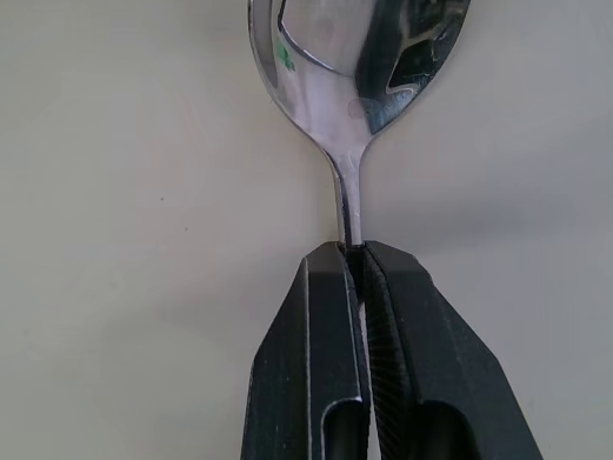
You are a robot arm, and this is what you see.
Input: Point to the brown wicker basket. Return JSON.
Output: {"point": null}
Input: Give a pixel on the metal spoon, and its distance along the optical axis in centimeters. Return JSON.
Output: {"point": [364, 54], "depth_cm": 9.5}
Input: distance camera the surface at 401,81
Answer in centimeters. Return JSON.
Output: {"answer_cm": 9.6}
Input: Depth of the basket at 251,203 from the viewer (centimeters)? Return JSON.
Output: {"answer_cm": null}
